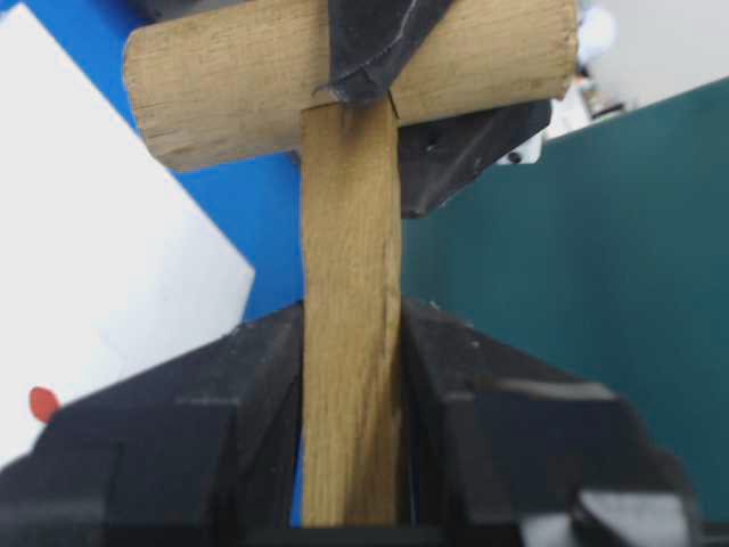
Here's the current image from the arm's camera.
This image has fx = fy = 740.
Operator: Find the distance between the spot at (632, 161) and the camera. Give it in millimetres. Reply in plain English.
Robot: From the lens, the spot at (632, 161) is about 581 millimetres away.
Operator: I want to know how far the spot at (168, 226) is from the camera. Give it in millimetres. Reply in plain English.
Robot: From where the picture was taken, the spot at (168, 226) is about 437 millimetres away.
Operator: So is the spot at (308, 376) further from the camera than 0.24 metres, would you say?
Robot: no
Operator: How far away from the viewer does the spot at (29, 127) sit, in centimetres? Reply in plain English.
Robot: Measured from the camera, the spot at (29, 127) is 36.8 centimetres away.
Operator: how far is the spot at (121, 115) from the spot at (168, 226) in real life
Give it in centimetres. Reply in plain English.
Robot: In the real scene, the spot at (168, 226) and the spot at (121, 115) are separated by 7.0 centimetres, point to point.
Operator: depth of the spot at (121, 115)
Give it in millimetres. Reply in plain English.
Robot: The spot at (121, 115) sits 433 millimetres from the camera.
